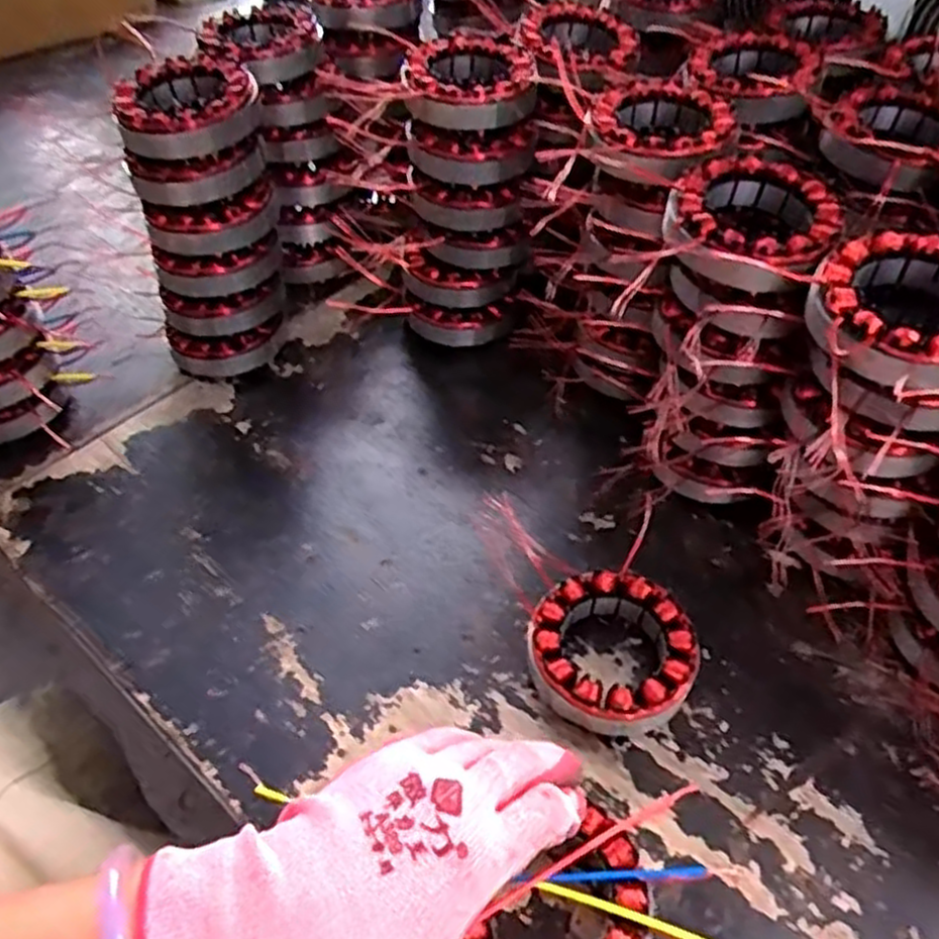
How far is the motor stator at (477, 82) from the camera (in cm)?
52.3
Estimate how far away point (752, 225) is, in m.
0.398
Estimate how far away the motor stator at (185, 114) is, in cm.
49.5
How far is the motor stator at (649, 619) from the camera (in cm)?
42.5
